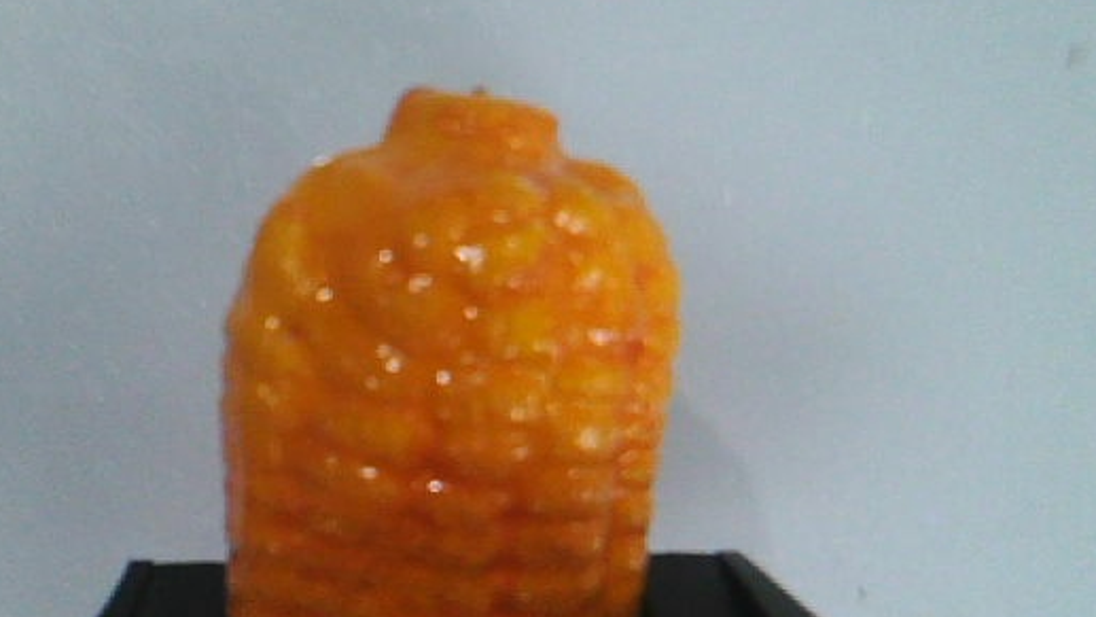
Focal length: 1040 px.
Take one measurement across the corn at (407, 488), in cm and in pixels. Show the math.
Physical size: about 4.0 cm
Opposite edges: (227, 488), (649, 488)
Size in the image = 649 - 227 = 422 px
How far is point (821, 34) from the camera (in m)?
0.165
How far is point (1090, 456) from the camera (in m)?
0.168
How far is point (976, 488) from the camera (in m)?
0.169
